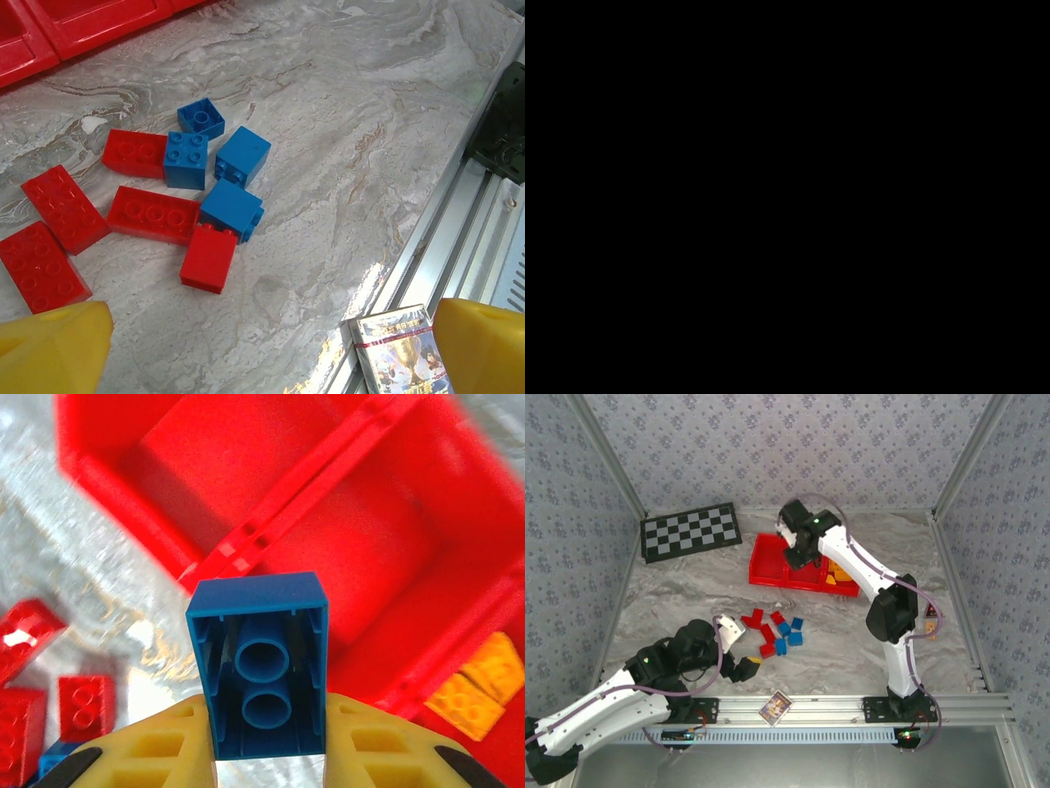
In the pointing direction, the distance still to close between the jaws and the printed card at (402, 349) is 9.6cm.
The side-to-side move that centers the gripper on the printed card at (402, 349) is 9.8cm to the right.
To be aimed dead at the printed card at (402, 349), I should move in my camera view down.
